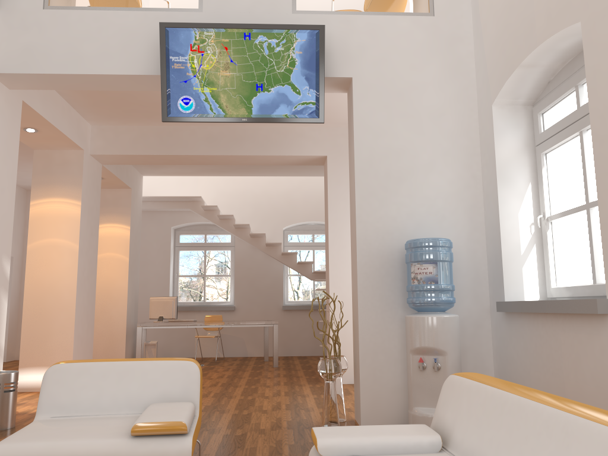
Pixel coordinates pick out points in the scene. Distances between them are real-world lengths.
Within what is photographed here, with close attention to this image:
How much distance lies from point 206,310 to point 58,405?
24.8ft

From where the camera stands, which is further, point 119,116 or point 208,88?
point 119,116

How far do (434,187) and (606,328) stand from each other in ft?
6.55

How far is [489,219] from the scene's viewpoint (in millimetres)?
4450

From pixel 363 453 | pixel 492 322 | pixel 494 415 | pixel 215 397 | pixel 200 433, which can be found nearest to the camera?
pixel 494 415

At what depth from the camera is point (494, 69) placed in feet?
14.2

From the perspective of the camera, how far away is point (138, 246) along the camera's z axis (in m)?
9.35

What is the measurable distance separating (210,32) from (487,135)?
2.50 meters

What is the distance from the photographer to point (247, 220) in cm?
1091

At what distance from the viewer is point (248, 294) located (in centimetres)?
1069

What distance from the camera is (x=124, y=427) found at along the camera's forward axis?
2733 mm

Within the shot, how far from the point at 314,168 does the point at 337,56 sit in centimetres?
464

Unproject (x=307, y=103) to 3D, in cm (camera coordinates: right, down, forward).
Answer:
(3, -107, 453)

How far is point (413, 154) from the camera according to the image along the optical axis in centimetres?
461

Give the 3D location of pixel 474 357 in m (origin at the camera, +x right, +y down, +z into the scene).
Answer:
(1.42, 1.08, 4.37)

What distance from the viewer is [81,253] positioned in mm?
6669

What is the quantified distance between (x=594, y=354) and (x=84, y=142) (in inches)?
242

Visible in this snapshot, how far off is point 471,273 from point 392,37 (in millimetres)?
2223

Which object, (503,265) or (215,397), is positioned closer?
(503,265)

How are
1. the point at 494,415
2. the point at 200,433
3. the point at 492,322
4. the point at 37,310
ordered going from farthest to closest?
the point at 37,310 > the point at 492,322 > the point at 200,433 > the point at 494,415

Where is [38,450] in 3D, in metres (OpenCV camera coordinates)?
(-1.23, 1.03, 2.44)

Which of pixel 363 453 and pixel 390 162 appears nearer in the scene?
pixel 363 453

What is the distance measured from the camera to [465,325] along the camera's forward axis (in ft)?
14.5
